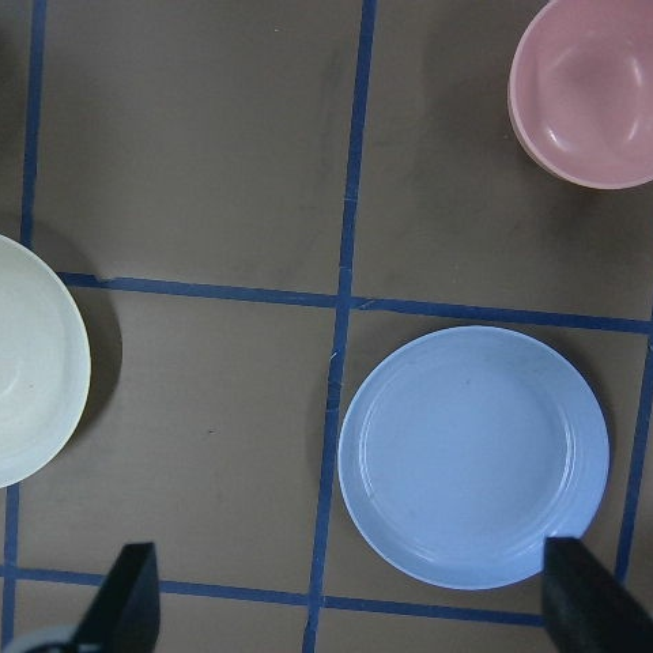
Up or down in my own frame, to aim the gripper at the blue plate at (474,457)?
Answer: The gripper should go down.
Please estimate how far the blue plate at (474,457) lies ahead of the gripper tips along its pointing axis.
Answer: About 13 inches along the axis.
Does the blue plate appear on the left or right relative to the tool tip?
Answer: Looks like right.
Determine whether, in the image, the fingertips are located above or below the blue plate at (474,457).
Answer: The fingertips appear below the blue plate at (474,457) in the image.
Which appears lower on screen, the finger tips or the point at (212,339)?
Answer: In the image, the finger tips appear lower than the point at (212,339).
